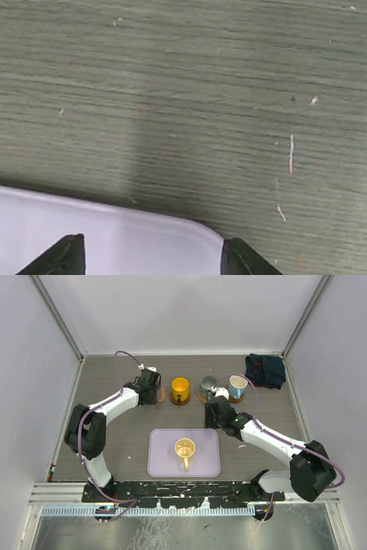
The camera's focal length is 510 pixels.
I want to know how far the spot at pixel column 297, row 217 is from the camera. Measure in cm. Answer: 22.6
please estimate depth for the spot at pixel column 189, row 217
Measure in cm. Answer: 23.0
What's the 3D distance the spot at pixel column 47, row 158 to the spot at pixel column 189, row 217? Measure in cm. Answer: 7.2
